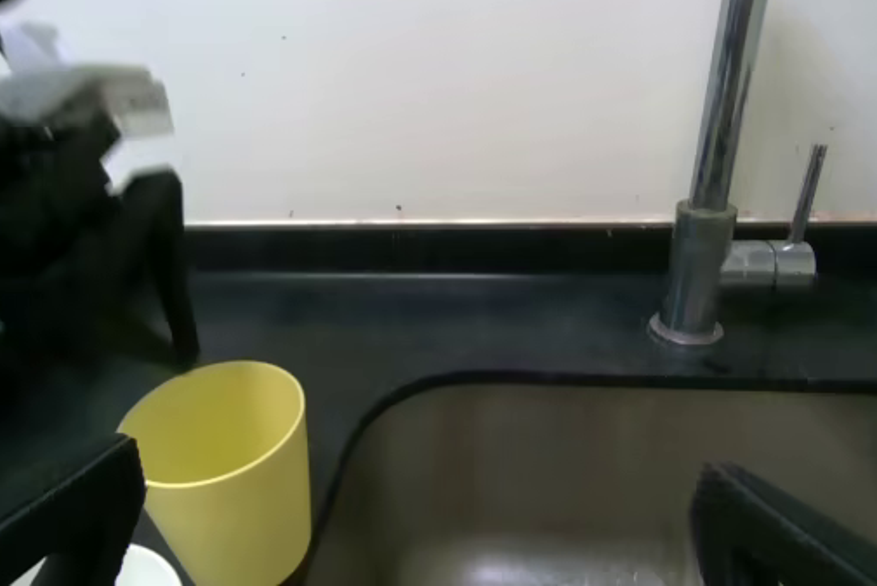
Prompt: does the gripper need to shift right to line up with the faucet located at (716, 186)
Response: Yep

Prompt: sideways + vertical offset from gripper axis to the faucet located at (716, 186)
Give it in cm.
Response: Right 18.2 cm, down 4.1 cm

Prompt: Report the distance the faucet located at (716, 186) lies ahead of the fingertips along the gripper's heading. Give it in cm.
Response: 27.2 cm

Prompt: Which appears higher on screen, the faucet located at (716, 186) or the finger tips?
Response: The faucet located at (716, 186)

